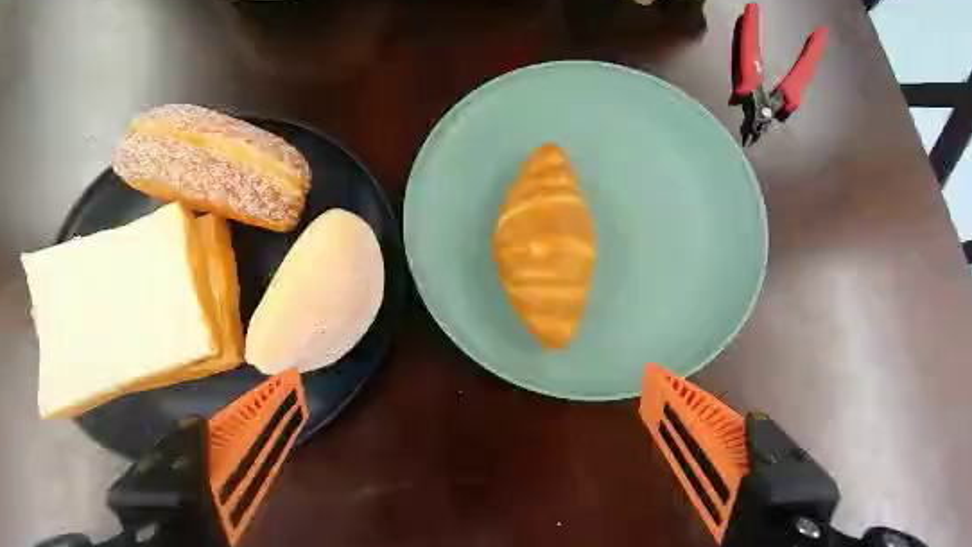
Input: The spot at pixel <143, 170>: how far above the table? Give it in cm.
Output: 6
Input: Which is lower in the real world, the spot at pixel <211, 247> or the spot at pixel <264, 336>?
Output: spot at pixel <211, 247>
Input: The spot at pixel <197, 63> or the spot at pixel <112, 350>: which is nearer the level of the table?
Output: spot at pixel <197, 63>
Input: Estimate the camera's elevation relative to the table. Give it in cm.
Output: 30
